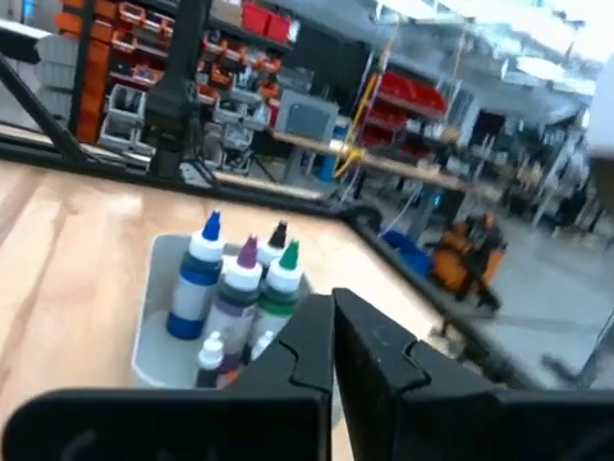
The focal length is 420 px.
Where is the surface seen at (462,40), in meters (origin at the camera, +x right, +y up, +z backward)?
(1.752, 2.149, -4.744)

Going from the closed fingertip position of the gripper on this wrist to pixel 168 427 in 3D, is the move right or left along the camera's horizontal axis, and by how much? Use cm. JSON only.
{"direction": "left", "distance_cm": 1.8}

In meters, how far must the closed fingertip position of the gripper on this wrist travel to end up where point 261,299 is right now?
0.23

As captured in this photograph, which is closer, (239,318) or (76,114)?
(239,318)

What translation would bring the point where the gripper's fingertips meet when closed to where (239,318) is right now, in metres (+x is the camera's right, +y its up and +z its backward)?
(-0.059, -0.049, -0.211)

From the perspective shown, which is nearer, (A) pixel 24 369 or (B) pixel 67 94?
(A) pixel 24 369

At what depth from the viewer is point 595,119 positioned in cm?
21.6

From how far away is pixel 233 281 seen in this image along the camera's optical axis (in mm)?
313

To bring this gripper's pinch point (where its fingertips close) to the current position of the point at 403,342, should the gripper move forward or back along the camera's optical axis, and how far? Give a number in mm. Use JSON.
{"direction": "back", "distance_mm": 37}

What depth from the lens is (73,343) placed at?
0.32 m

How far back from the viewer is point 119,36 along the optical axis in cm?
198.0

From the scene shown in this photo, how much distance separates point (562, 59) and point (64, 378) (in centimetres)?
548.1

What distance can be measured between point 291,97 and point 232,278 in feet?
6.93

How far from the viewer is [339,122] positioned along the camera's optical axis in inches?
101.90

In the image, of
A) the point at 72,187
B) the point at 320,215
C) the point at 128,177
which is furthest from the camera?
the point at 320,215

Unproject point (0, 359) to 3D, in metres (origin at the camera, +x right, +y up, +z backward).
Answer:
(-0.219, -0.092, -0.284)

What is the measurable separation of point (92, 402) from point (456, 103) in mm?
5419

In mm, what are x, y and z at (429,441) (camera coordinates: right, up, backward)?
(14, -24, -48)

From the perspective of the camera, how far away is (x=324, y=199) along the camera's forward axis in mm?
912

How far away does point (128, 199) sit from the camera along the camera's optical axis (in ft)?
2.01

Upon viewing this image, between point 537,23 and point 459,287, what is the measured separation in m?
3.35

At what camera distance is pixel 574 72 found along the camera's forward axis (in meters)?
4.52

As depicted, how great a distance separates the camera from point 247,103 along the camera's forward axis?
2182 mm

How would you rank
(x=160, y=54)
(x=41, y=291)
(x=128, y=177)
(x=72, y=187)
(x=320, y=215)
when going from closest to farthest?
(x=41, y=291), (x=72, y=187), (x=128, y=177), (x=320, y=215), (x=160, y=54)

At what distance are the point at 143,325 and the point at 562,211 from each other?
18.054 feet

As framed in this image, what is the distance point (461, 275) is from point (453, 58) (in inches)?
121.43

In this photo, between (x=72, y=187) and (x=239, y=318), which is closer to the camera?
(x=239, y=318)
